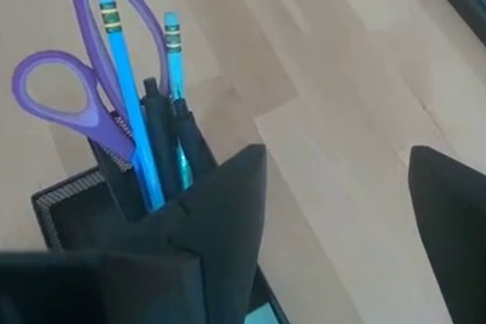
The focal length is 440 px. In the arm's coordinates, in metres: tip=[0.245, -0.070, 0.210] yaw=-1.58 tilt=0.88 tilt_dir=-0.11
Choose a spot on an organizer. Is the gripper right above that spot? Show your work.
Organizer: pixel (75, 200)
Going straight down, the gripper lands at: (277, 283)
Gap right in the picture ≈ -0.135 m
Gap up in the picture ≈ 0.045 m
Picture right, in the arm's axes = (cos(yaw), sin(yaw)) = (cos(-1.58), sin(-1.58)) = (-0.009, -1.000)
Picture up, in the arm's axes = (-sin(yaw), cos(yaw)) = (1.000, -0.009)
Move = gap right · picture right + gap up · picture up = -0.135 · (-0.009, -1.000) + 0.045 · (1.000, -0.009) = (0.046, 0.135) m
New position = tip + move = (0.245, -0.070) + (0.046, 0.135) = (0.291, 0.065) m
Length of the move = √(0.046² + 0.135²) = 0.143 m
Lined up (within 0.02 m)? 0.143 ≥ 0.02, so no
